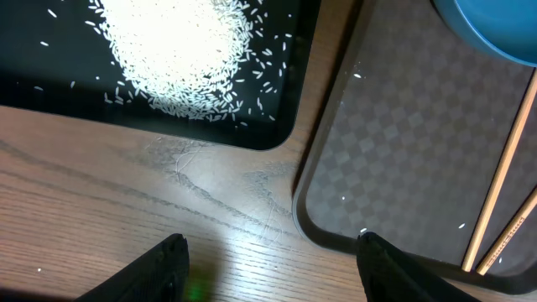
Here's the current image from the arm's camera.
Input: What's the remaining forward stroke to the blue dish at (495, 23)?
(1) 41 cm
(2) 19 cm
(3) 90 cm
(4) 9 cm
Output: 2
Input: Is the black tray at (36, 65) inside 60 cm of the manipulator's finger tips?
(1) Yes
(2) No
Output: 1
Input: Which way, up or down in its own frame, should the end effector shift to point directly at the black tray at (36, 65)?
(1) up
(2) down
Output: 1
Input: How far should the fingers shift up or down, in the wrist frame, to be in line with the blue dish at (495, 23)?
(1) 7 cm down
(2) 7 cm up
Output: 2
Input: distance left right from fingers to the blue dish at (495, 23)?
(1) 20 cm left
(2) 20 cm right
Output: 2
